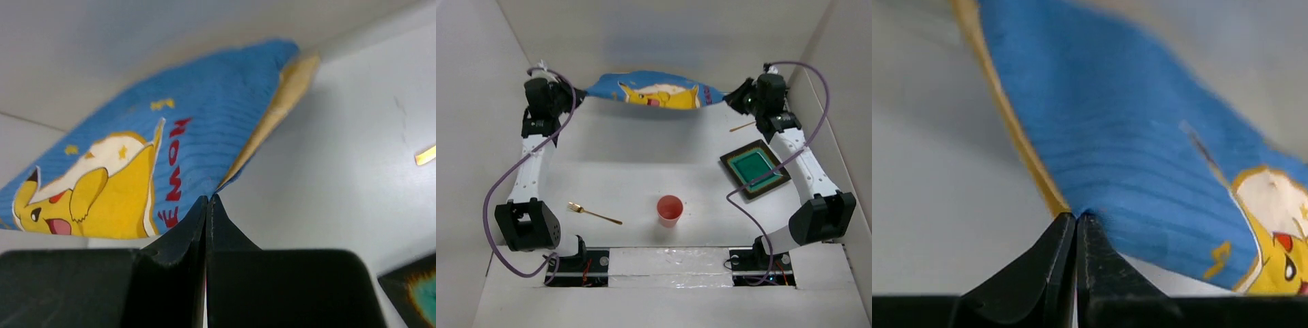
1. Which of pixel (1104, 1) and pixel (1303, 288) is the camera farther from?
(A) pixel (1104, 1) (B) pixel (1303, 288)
A
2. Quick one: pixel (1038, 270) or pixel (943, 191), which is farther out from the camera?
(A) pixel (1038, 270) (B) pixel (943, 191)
B
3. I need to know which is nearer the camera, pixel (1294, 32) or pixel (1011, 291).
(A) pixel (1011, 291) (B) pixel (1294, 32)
A
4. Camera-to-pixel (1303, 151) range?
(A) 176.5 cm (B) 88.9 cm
B
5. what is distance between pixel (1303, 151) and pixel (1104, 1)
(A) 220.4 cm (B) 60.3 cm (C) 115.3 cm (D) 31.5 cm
B
